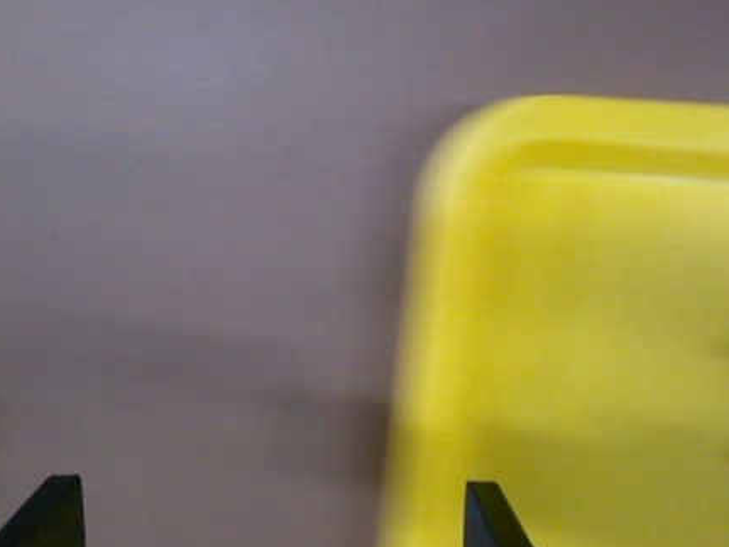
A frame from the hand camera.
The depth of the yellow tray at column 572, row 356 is 25.7 centimeters.
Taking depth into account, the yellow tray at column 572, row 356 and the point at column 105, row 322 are 19.5 centimeters apart.
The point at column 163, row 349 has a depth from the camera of 28.0 centimeters.
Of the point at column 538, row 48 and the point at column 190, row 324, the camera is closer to the point at column 538, row 48.
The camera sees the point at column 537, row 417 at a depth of 26.3 centimeters.
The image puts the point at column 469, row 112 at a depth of 24.6 centimeters.
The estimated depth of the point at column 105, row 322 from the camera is 28.1 centimeters.
